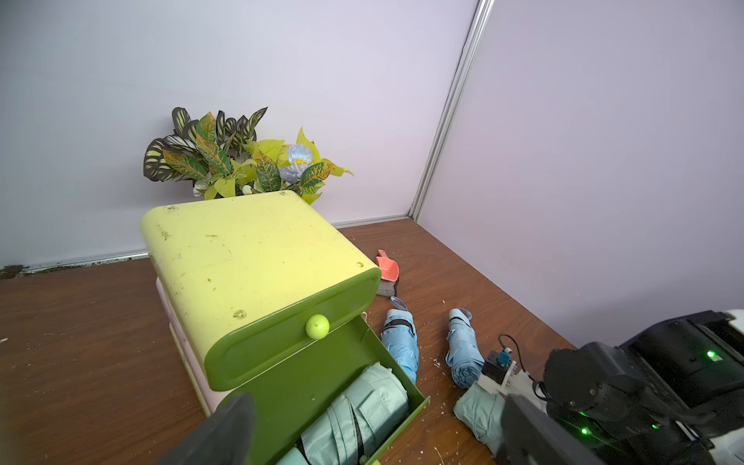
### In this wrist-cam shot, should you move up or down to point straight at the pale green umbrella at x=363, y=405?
I'd say down.

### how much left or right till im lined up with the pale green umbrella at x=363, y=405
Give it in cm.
Should be 1.1 cm left.

